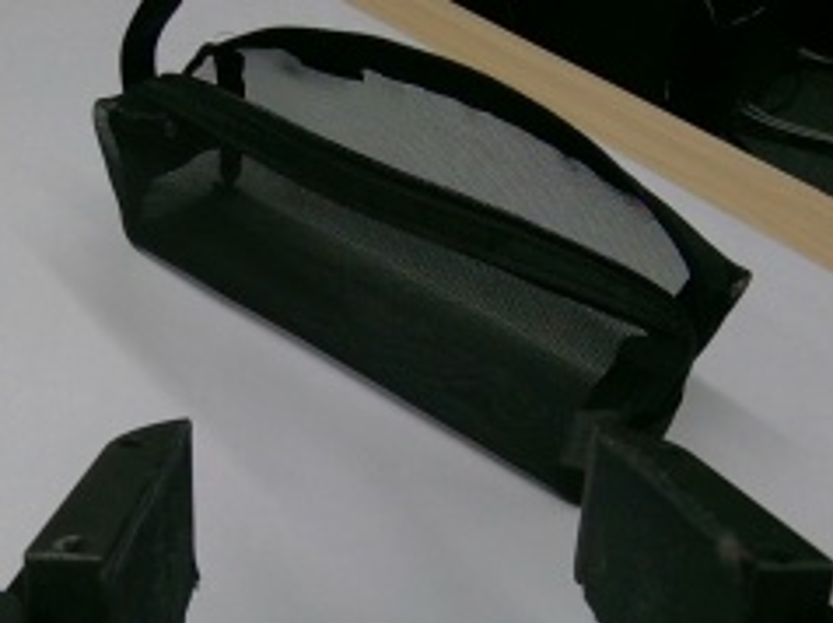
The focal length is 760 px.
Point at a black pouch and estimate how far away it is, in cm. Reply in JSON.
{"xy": [344, 176], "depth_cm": 20.5}
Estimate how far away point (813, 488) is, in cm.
23.6
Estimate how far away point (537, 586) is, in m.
0.210
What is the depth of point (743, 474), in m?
0.238
